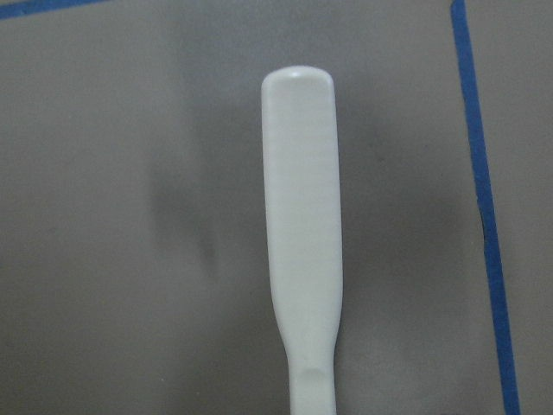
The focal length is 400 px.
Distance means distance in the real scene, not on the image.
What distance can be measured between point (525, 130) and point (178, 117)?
0.753 ft

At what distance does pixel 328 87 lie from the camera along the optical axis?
21.5 centimetres

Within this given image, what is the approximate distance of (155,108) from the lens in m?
0.271

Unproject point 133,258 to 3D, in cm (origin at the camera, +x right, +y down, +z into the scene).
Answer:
(-9.9, 3.6, 27.4)

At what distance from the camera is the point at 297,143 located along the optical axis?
211mm

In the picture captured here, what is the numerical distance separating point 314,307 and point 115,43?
0.720 feet

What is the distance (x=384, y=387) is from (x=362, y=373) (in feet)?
0.056

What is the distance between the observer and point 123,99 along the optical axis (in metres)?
0.272

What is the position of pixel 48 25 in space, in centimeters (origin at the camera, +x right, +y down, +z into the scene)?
(-15.8, -12.5, 27.4)

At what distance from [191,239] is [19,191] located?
12.5 cm

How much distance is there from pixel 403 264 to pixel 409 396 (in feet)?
0.290

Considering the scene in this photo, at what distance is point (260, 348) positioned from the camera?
0.271 meters

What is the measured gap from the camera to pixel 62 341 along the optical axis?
27.8 cm

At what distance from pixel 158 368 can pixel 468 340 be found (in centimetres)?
21.0

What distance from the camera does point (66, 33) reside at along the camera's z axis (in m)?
0.273

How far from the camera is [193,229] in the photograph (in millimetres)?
272

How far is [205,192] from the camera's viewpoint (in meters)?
0.271

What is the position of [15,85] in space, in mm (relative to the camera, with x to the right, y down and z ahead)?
(-181, -84, 276)
